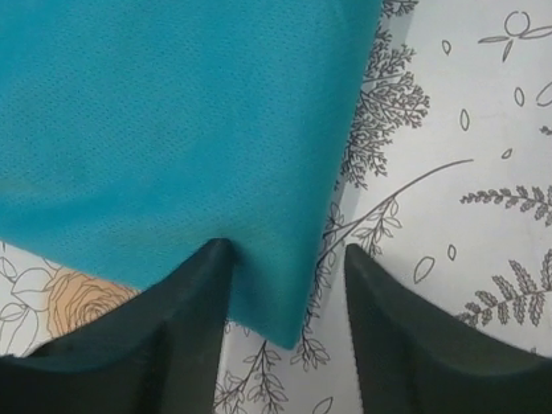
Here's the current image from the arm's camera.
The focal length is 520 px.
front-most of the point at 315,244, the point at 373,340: the point at 373,340
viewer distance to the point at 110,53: 15.3 cm
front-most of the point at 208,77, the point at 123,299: the point at 208,77
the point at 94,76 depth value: 15.5 cm
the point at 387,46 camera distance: 14.8 cm
